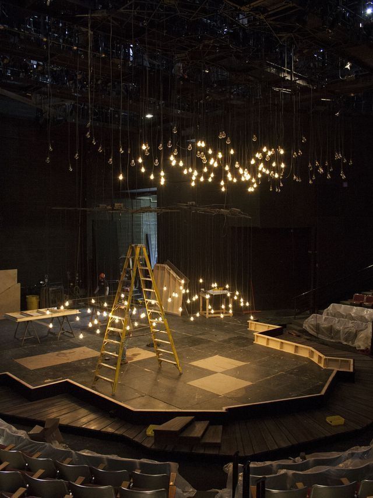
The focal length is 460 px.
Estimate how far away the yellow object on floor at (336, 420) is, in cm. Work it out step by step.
Opposite edges: (326, 421), (344, 419)
Actual span ≈ 30.2 cm
Span in pixels = sqrt((344 - 326)^2 + (421 - 419)^2) = 18 px
Depth = focal length * actual span / span in pixels = 460 * 30.2 / 18 = 771.8 cm
